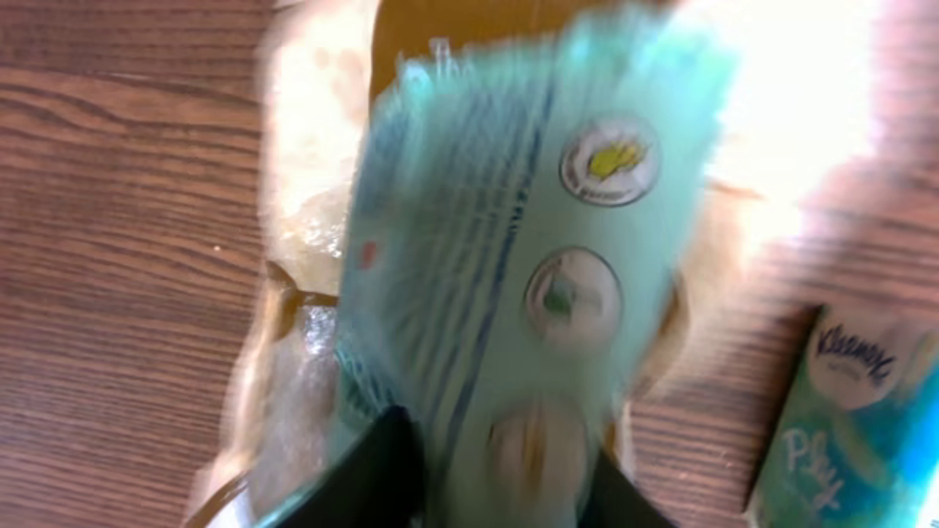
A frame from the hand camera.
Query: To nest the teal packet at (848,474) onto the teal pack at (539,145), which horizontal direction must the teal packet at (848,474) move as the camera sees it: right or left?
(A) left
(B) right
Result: (A)
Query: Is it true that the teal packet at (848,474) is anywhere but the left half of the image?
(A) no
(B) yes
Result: (B)
